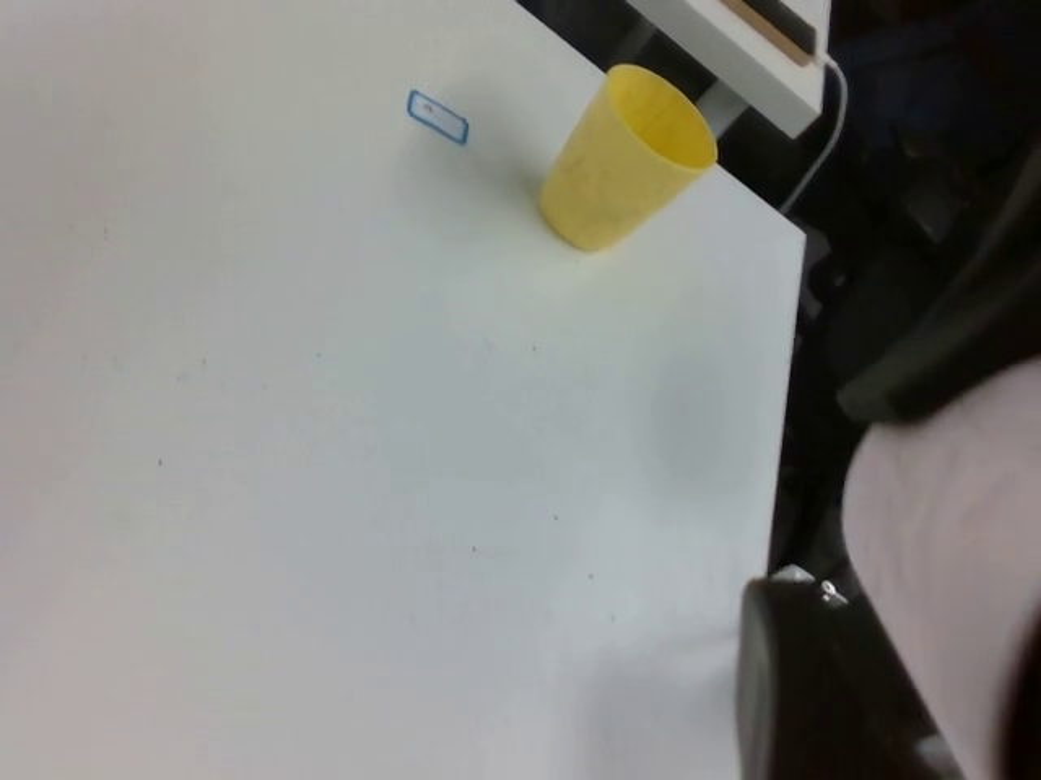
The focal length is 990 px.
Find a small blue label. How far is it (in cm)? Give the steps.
Pixel: (436, 116)
Endpoints: (407, 99), (468, 135)
Size in pixels = sqrt((468 - 407)^2 + (135 - 99)^2) = 71 px
Real size ≈ 4.1 cm
Depth = focal length * real size / size in pixels = 990 * 4.1 / 71 = 57.2 cm
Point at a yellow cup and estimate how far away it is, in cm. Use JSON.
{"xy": [628, 160], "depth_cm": 52.8}
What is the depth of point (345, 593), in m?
0.355
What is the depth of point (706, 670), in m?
0.441
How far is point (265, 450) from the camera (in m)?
0.374
